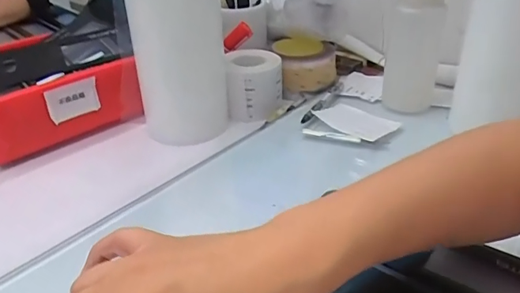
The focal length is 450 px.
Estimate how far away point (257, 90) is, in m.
0.61
